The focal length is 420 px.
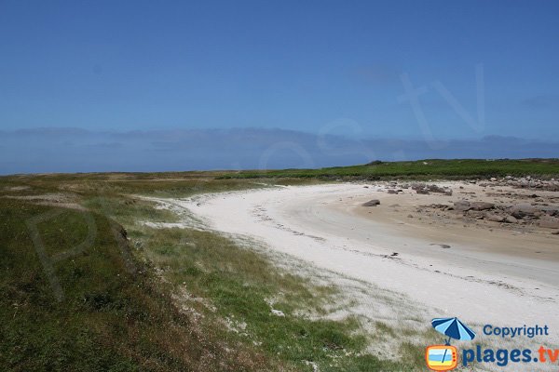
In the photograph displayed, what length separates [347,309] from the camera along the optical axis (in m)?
15.1

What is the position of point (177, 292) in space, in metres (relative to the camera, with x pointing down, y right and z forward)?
(3.64, -3.48, 14.23)

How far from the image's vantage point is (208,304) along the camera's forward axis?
13.9 m

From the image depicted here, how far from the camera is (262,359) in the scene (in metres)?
10.5

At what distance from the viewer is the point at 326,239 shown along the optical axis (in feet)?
101

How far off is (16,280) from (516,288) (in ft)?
62.4

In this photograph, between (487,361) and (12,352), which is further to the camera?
(487,361)

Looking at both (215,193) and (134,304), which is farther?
(215,193)

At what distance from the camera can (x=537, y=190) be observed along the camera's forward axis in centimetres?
6625

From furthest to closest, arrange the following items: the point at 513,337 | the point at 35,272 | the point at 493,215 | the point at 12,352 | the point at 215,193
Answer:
the point at 215,193, the point at 493,215, the point at 513,337, the point at 35,272, the point at 12,352

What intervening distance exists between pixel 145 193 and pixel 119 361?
162 ft

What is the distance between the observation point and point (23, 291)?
980 cm

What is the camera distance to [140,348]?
29.3ft

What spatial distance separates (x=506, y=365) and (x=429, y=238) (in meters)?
20.2

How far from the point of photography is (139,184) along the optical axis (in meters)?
64.9

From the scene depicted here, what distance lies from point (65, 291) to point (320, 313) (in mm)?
8150

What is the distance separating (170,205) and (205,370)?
35.0m

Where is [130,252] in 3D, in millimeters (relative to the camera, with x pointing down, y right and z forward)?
(2630, -5866, 16469)

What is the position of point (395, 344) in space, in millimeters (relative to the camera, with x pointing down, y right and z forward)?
(4706, 3436, 12359)

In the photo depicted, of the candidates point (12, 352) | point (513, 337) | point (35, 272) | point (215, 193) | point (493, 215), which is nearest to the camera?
point (12, 352)

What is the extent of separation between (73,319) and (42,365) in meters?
1.85

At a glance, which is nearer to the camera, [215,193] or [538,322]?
[538,322]

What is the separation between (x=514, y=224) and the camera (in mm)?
35562
